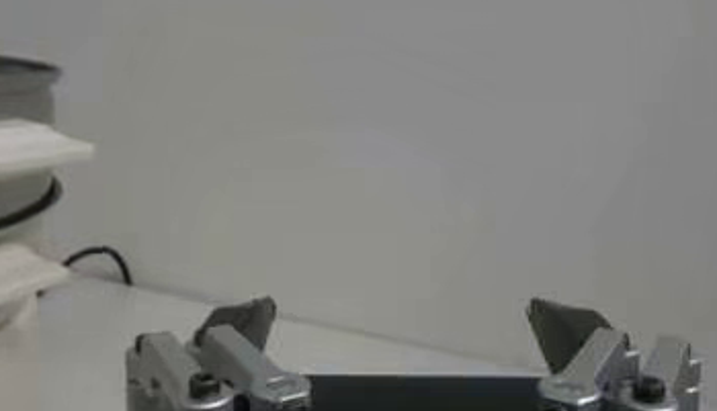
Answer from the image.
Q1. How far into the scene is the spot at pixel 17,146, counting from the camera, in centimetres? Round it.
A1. 29 centimetres

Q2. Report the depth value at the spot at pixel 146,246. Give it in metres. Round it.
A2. 0.67 metres

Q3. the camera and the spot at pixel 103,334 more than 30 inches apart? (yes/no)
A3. no

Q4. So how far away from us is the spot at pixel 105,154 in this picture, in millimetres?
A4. 664 millimetres

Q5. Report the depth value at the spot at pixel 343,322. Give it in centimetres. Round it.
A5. 62 centimetres

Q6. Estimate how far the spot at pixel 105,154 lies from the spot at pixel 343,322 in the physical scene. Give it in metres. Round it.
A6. 0.29 metres

